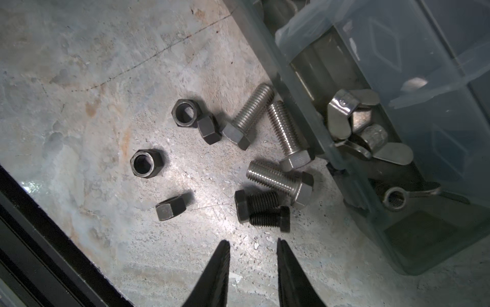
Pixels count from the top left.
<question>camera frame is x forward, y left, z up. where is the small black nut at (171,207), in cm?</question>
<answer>[13.1, 6.1, -4.0]</answer>
